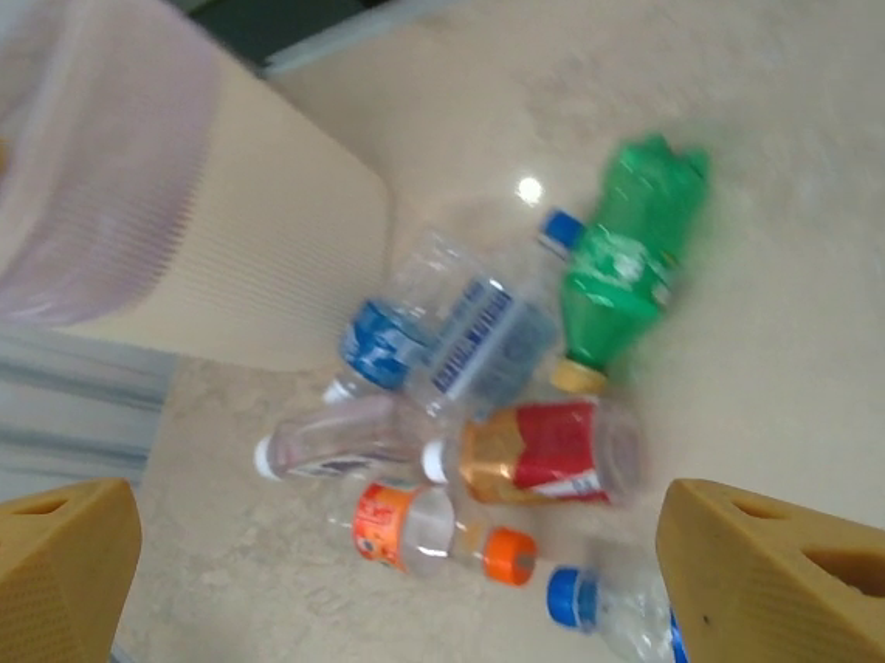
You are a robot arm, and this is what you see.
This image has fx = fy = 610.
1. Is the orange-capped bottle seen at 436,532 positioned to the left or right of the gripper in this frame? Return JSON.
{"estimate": "right"}
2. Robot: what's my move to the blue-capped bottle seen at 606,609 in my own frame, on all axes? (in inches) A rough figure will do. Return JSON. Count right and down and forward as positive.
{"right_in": 5, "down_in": 9, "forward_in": 6}
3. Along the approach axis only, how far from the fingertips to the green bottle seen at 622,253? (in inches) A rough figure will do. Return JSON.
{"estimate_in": 10}
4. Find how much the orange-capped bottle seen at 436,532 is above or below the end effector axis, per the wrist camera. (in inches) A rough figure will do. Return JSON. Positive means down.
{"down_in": 10}
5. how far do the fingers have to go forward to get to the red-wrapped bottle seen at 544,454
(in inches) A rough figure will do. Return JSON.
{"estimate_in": 7}
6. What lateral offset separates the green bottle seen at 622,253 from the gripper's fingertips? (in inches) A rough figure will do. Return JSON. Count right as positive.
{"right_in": 5}
